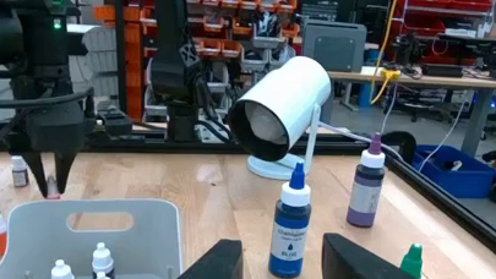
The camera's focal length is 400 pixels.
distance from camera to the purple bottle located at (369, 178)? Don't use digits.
Eighteen inches.

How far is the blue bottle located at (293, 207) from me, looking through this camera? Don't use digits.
Fourteen inches.

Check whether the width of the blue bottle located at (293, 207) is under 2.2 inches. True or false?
True.

